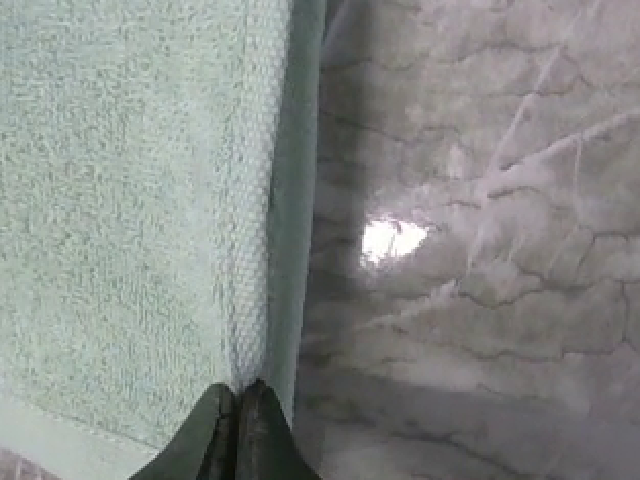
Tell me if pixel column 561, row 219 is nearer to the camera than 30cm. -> yes
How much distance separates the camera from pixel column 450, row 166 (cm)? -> 13.8cm
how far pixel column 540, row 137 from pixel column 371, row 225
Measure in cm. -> 3.3cm
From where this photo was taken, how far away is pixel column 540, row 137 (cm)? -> 13.1cm
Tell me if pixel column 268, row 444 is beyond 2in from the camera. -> yes
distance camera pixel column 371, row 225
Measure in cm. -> 14.6cm
